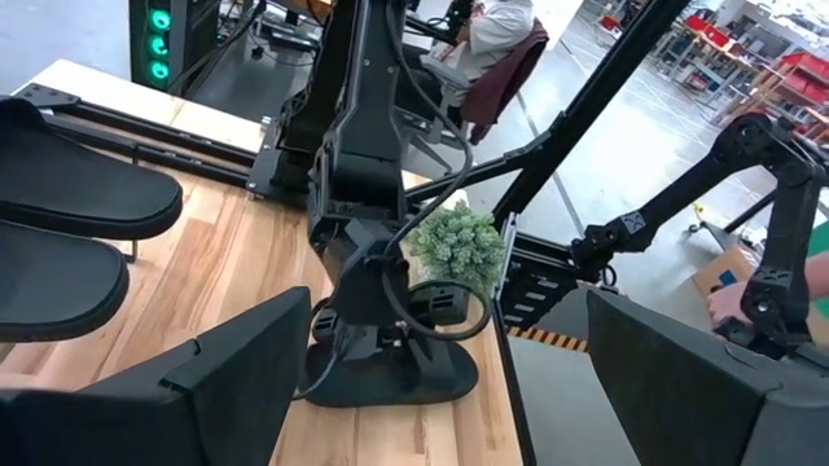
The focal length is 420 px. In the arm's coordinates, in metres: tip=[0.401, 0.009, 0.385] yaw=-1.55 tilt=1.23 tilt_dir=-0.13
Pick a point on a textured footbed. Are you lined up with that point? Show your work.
Textured footbed: at (65, 276)
Going straight down, the gripper lands: below the image
Error right in the image ≈ -0.189 m
Error up in the image ≈ 0.131 m
Image right, in the arm's axes = (cos(yaw), sin(yaw)) = (cos(-1.55), sin(-1.55)) = (0.021, -1.000)
Image up, in the arm's axes = (-sin(yaw), cos(yaw)) = (1.000, 0.021)
Move = error right × image right + error up × image up = -0.189 × (0.021, -1.000) + 0.131 × (1.000, 0.021) = (0.127, 0.192) m
Goal = tip + move = (0.401, 0.009) + (0.127, 0.192) = (0.528, 0.201) m
Distance to move = √(0.127² + 0.192²) = 0.230 m
Lined up (within 0.02 m)? 0.230 ≥ 0.02, so no
